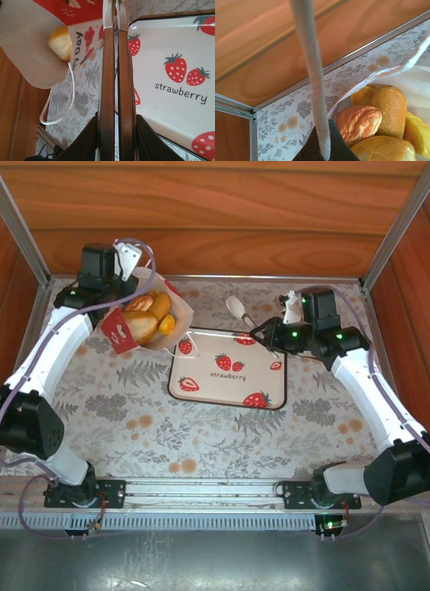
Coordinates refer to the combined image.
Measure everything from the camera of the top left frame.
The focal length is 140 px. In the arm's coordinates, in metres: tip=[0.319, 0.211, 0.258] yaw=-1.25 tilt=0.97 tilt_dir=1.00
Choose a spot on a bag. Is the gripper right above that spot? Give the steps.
Bag: pixel (29, 40)
Where the gripper would land: (201, 111)
Offset right in the picture ≈ -0.321 m
Offset up in the picture ≈ 0.182 m
Picture right, in the arm's axes = (cos(yaw), sin(yaw)) = (cos(-1.25), sin(-1.25)) = (0.315, -0.949)
Picture up, in the arm's axes = (-sin(yaw), cos(yaw)) = (0.949, 0.315)
Move = offset right × picture right + offset up × picture up = -0.321 × (0.315, -0.949) + 0.182 × (0.949, 0.315) = (0.072, 0.362) m
New position = tip + move = (0.319, 0.211) + (0.072, 0.362) = (0.391, 0.573) m
Distance to move = √(0.072² + 0.362²) = 0.369 m
Lined up (within 0.02 m)? 0.369 ≥ 0.02, so no
